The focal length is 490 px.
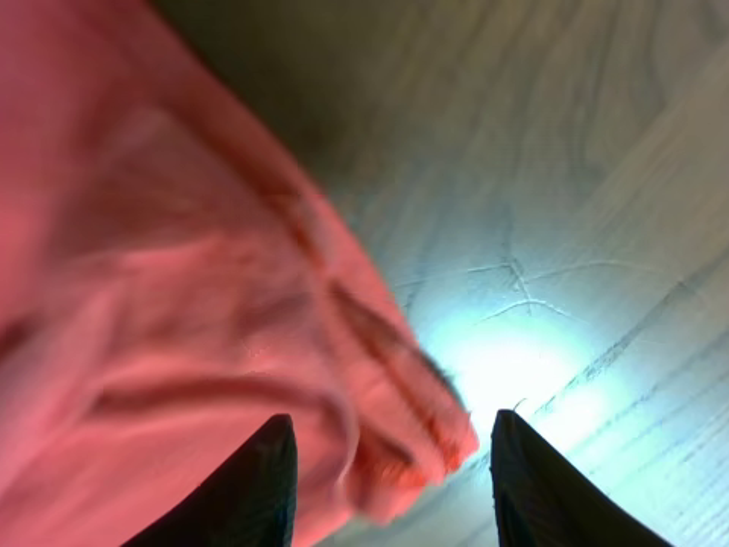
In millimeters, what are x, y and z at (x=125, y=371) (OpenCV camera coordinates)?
(-76, 31, 160)

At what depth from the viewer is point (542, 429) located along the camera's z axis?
0.565ft

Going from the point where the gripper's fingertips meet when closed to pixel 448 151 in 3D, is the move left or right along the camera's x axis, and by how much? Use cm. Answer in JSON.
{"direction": "right", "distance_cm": 1.9}

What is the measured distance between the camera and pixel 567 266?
0.153 m

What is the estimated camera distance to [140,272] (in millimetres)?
150

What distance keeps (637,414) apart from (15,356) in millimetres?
208

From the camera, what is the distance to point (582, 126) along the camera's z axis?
13.9cm

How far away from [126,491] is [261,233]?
0.106m

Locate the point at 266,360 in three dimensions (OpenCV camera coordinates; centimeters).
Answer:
(-3.1, 2.8, 16.0)

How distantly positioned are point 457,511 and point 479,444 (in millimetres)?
31

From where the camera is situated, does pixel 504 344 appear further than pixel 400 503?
No

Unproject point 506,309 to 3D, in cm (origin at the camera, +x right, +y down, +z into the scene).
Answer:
(4.6, 1.1, 15.7)

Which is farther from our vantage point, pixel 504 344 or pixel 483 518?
pixel 483 518

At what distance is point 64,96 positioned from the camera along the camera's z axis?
0.133 metres

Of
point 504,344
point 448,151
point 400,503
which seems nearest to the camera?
point 448,151

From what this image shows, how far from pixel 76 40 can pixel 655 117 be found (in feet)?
0.523

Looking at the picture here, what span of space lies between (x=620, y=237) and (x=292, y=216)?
101 millimetres

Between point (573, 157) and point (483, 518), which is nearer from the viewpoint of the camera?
point (573, 157)

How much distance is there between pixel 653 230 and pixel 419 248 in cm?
7.4

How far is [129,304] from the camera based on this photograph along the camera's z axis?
6.02 inches

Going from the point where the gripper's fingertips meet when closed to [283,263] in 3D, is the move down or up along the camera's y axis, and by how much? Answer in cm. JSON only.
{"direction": "up", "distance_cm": 3.7}

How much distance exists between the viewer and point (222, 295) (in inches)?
6.02

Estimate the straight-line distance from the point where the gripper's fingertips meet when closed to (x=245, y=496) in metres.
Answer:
0.036

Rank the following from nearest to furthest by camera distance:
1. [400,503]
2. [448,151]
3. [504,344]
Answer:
[448,151] < [504,344] < [400,503]

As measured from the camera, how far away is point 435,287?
15.4 cm

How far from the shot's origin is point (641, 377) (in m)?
0.167

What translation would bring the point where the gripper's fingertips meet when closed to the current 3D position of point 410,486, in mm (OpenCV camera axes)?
(12, 43, 84)
